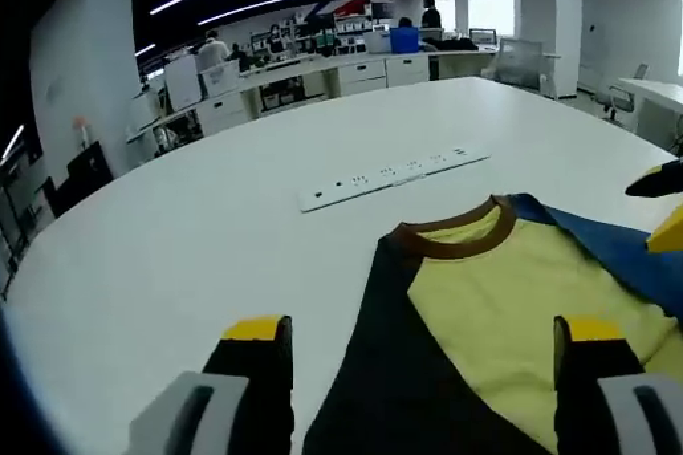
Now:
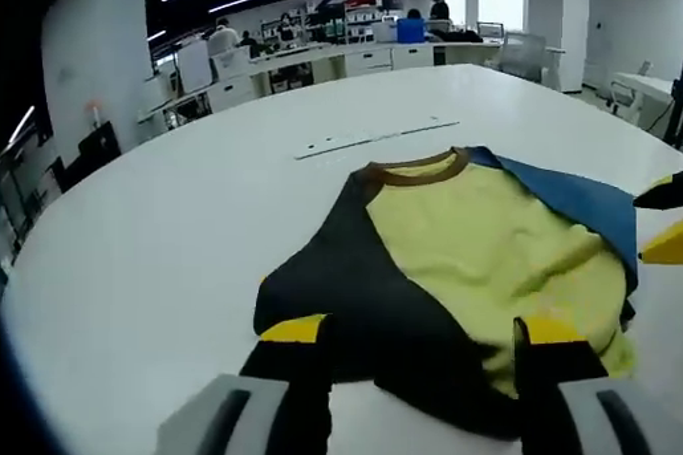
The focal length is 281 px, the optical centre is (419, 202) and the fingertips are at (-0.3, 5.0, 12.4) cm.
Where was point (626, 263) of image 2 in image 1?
out of view
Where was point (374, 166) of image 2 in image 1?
[406, 228]
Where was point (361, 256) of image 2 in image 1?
[417, 371]
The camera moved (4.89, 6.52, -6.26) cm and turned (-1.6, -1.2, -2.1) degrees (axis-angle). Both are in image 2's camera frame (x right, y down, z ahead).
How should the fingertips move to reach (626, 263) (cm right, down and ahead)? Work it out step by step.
In image 1: out of view, so can't triangulate
Depth by eye ≈ 17.3 cm
Right of the camera ≈ 16.3 cm
Down from the camera ≈ 4.8 cm
From the fingertips = (right, down, depth) − fingertips = (16.3, 4.8, 17.3) − (-0.3, 5.0, 12.4) = (16.6, -0.2, 4.9) cm
Would the fingertips close on that exact spot? no
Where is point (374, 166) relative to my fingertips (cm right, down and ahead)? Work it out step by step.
In image 1: (406, 228)
Lens distortion: small
Corrected for the turn = (406, 228) rotated by (1.6, 1.2, 2.1) degrees = (411, 220)
Parallax in y = 220 − 166 = 54 px
Pixels from centre = 220 − 202 = 18 px
Depth = (focal length × move down − pixels from centre × move ahead) ÷ parallax = (281 × 6.52 − 18 × (-6.26)) ÷ 54 = (1832.12 − (-112.68)) ÷ 54 = 1944.8 ÷ 54 = 36.0 cm
Right of the camera = (x − centre x) × depth ÷ focal length = (374 − 419) × 36.0 ÷ 281 = -5.8 cm
Down from the camera = (y − centre y) × depth ÷ focal length = (166 − 202) × 36.0 ÷ 281 = -4.6 cm
From the fingertips = (right, down, depth) − fingertips = (-5.8, -4.6, 36.0) − (-0.3, 5.0, 12.4) = (-5.5, -9.6, 23.6) cm
Would the fingertips close on that exact spot? no
